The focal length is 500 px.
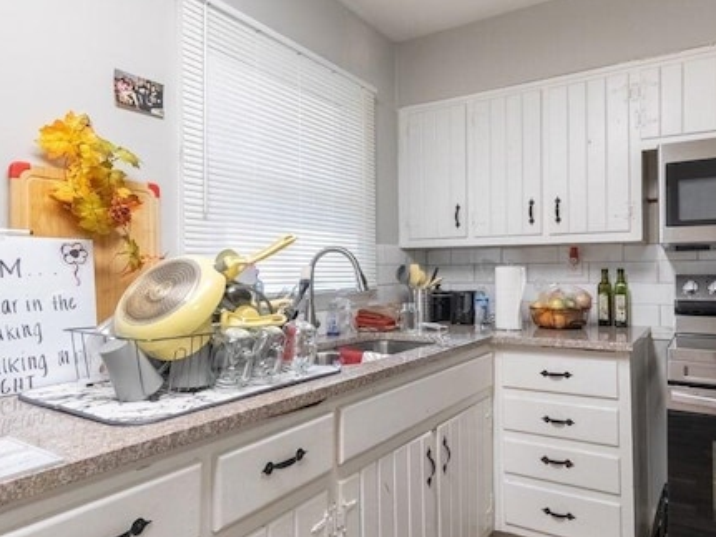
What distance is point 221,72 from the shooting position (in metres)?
1.94

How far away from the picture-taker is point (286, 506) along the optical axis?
1.14m

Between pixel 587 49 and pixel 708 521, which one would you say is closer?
pixel 708 521

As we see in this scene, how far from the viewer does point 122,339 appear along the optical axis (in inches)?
44.9

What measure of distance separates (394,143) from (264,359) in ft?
6.27

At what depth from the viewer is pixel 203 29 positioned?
1864mm

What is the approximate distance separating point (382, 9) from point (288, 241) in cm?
174

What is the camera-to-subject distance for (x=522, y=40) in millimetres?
2557

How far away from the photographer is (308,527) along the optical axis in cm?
118

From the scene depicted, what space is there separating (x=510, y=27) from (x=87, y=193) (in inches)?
85.8

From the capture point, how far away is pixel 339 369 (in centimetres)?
142

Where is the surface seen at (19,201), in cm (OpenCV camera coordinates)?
(-83, -16, 137)

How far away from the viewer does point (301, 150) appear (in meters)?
2.30

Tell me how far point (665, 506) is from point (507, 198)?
1545 millimetres

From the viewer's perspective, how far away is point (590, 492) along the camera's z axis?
1860 millimetres

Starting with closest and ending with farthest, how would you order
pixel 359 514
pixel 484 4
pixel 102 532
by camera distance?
pixel 102 532 < pixel 359 514 < pixel 484 4

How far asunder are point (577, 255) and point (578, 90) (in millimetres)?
777

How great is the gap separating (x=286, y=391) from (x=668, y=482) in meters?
1.40

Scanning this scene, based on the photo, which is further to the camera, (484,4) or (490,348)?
(484,4)

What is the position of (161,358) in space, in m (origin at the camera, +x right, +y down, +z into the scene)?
(-0.42, 0.20, 1.15)

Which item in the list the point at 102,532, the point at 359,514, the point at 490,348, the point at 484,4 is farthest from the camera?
the point at 484,4

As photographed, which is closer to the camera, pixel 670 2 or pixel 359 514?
pixel 359 514

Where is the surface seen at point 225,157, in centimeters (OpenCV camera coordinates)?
(-48, -40, 195)
